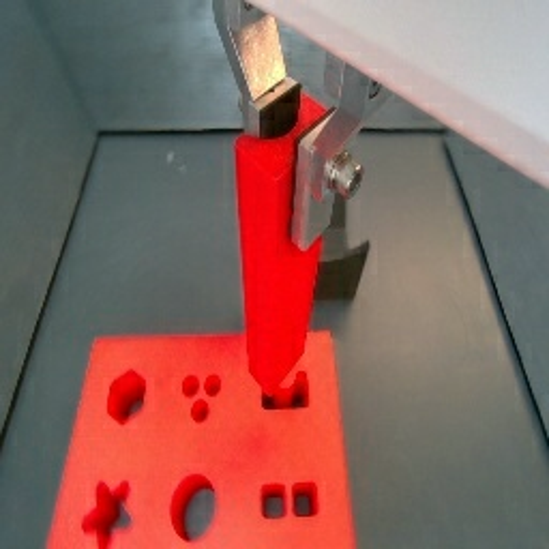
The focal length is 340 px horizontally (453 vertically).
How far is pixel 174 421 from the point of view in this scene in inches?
11.33

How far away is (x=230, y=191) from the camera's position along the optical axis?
1.551 ft

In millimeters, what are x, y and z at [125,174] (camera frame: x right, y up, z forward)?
(-208, 112, 487)

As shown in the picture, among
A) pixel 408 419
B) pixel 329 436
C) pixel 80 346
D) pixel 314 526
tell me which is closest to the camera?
pixel 314 526

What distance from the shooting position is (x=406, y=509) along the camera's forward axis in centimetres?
30.2

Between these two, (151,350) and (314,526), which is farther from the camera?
(151,350)

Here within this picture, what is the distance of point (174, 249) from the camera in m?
0.429

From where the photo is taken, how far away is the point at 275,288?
0.530ft

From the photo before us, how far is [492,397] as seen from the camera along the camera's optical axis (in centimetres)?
34.5

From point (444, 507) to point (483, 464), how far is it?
5.3 cm

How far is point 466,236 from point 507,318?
3.72 inches

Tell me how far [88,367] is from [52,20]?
1.283ft

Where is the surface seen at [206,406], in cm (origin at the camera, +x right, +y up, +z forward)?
(-5.4, -8.6, 29.8)

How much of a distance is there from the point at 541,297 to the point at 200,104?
0.481 m

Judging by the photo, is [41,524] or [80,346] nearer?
[41,524]

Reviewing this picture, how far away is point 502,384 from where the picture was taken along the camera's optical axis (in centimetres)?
35.1

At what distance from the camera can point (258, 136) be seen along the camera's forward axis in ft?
0.408

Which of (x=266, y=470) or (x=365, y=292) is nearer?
(x=266, y=470)

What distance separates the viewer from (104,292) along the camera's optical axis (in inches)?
15.80

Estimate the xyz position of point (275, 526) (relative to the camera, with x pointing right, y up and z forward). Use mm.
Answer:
(6, -143, 254)

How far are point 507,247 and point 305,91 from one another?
1.043ft

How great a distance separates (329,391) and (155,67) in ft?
1.433

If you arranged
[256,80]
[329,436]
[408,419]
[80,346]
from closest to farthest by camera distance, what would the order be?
[256,80] < [329,436] < [408,419] < [80,346]
